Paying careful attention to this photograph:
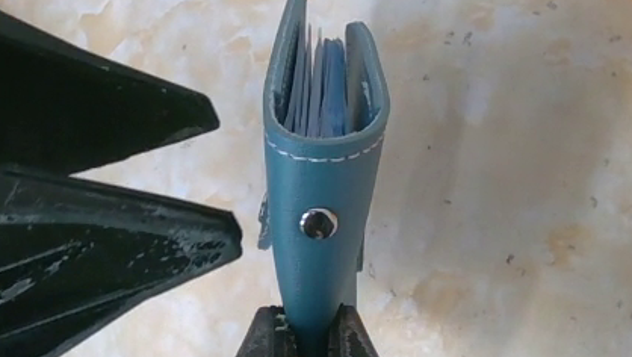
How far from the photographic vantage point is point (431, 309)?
0.737 feet

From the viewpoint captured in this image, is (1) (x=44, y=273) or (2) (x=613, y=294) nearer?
(1) (x=44, y=273)

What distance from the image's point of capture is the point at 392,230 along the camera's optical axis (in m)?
0.235

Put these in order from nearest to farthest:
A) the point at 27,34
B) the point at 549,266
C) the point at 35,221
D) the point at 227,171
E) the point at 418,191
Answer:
1. the point at 35,221
2. the point at 27,34
3. the point at 549,266
4. the point at 418,191
5. the point at 227,171

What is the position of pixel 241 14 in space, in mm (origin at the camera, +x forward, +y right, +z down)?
(284, -31, -69)

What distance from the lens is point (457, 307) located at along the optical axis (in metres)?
0.218

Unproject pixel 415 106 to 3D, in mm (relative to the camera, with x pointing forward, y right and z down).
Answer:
(230, 35, -25)

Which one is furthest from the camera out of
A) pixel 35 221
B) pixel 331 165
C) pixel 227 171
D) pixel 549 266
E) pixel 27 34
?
pixel 227 171

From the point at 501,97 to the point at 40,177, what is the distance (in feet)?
0.455

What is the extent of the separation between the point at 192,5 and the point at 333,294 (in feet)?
0.707

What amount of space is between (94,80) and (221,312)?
0.141 m

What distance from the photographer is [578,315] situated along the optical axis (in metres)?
0.193

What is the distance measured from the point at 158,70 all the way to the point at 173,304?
11.3cm

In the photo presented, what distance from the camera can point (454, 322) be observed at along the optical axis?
219 millimetres

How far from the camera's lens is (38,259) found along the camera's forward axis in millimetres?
149

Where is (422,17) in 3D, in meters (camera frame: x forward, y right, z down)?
(0.228, 0.037, -0.055)

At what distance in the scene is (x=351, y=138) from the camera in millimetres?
107

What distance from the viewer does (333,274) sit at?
0.394 feet

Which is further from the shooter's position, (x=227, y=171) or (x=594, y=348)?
(x=227, y=171)

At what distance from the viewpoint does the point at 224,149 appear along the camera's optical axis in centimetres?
29.1

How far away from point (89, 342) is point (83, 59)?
0.229m
